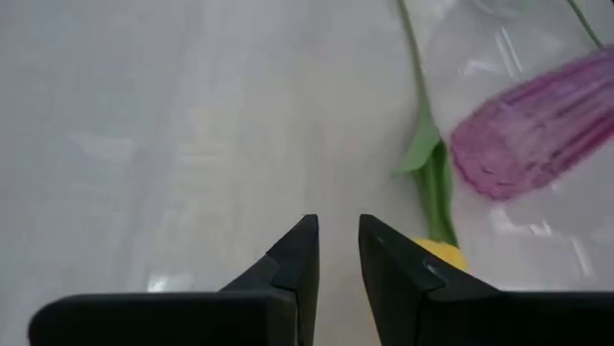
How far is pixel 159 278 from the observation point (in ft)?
0.486

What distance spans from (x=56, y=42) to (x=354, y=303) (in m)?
0.233

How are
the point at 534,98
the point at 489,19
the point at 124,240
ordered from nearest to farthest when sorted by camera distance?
the point at 124,240 < the point at 534,98 < the point at 489,19

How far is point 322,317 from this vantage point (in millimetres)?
160

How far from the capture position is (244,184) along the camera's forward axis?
180mm

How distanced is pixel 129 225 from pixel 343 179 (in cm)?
12.2

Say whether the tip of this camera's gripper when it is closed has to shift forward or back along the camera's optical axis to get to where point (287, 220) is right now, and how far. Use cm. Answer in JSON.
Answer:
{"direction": "forward", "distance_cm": 6.7}

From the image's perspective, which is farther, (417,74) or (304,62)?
(417,74)

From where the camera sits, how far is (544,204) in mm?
235

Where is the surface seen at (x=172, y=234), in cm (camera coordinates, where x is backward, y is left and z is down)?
(-15.8, 7.0, 3.0)

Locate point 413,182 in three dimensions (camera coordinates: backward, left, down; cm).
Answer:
(-21.1, -7.0, 0.4)

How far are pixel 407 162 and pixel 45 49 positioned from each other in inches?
8.74

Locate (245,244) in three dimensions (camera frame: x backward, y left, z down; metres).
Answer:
(-0.165, 0.034, 0.036)

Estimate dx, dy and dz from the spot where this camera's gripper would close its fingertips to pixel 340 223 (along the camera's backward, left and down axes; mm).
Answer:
(-75, -8, 9)

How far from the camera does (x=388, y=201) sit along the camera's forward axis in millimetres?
200

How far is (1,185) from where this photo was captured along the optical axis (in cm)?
14.7

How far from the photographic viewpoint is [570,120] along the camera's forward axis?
0.168 meters

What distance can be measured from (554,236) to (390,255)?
0.721 ft

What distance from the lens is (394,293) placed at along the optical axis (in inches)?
2.82

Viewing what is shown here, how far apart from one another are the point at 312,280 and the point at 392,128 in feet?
0.572

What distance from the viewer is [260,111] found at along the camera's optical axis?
204 millimetres

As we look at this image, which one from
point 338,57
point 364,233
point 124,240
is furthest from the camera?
point 338,57

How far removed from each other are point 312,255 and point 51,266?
135 millimetres

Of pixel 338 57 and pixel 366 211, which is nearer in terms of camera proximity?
pixel 366 211

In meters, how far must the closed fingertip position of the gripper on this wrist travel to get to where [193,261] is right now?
0.086

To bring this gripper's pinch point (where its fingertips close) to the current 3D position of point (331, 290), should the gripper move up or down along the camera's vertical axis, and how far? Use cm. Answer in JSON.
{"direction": "down", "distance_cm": 4.2}

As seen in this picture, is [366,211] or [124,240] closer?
[124,240]
